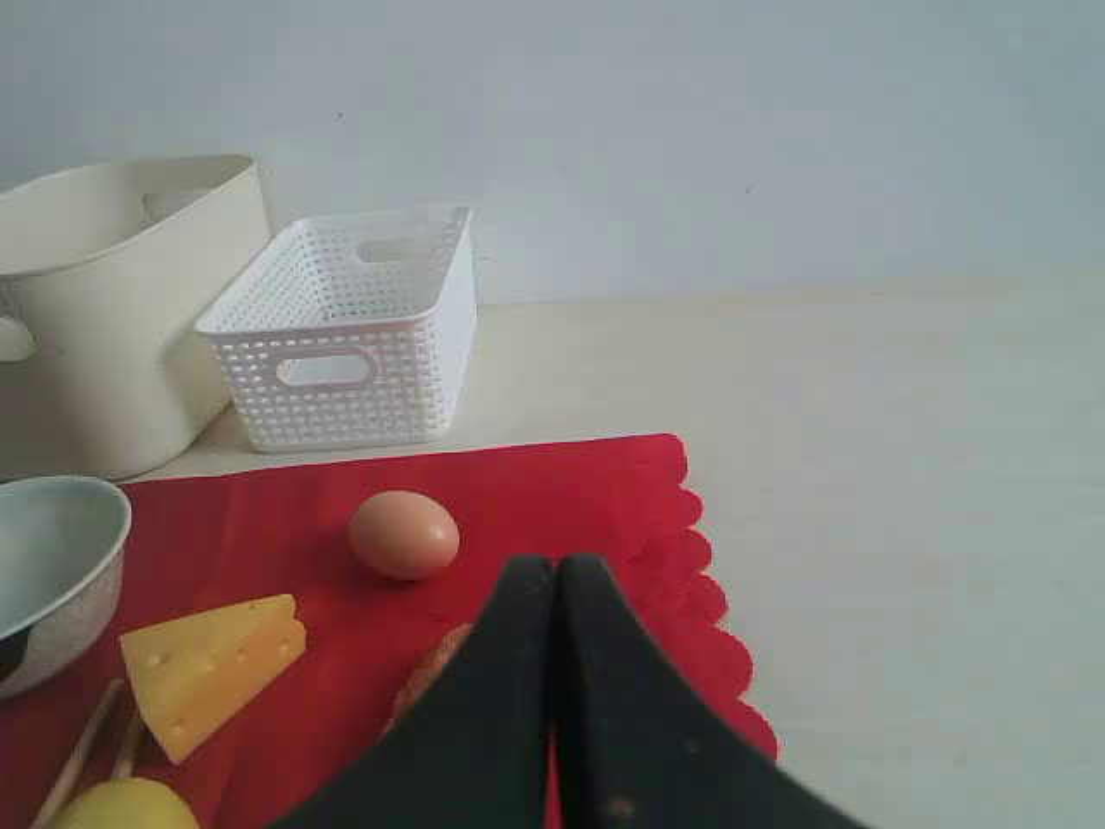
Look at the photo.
In a horizontally flipped copy of this photo, is the brown egg @ 404,534 to the left or right of the yellow cheese wedge?
Answer:
Left.
Does a tool sliding straight from the brown egg @ 404,534 to the yellow cheese wedge move toward the image's right edge?
Answer:
No.
